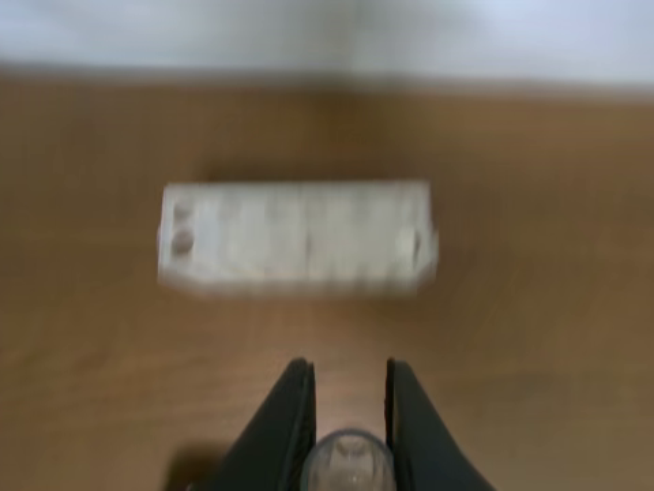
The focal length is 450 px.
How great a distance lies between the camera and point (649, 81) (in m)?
0.396

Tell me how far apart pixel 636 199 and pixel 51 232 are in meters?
0.504

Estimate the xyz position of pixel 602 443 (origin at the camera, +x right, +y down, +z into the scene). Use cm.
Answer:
(21.3, 15.3, 33.0)

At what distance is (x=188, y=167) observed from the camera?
0.397 meters

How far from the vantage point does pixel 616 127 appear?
1.270 feet

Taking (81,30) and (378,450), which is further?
(81,30)

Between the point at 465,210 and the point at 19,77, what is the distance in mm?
422

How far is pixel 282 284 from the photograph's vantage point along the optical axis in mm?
370

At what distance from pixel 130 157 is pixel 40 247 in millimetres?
106

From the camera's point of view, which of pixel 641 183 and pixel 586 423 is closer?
pixel 586 423

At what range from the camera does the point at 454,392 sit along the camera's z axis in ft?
1.132

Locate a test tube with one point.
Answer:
(345, 461)

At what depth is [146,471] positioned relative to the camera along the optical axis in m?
0.344

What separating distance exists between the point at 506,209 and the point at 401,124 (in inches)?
4.65

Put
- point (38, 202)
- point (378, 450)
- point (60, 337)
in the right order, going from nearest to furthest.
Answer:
point (378, 450), point (60, 337), point (38, 202)

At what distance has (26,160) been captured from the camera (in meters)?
0.405

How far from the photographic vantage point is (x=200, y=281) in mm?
371

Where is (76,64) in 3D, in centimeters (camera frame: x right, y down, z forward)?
(-23.0, -16.7, 42.3)
